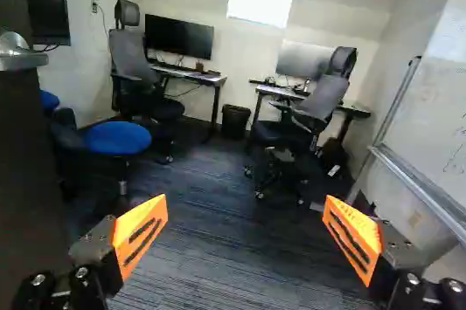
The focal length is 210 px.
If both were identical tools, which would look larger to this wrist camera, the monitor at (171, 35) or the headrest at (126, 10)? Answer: The headrest.
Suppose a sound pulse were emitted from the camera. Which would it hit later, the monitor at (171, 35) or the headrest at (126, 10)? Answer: The monitor.
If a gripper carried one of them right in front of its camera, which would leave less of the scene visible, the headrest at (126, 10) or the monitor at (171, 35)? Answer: The monitor.
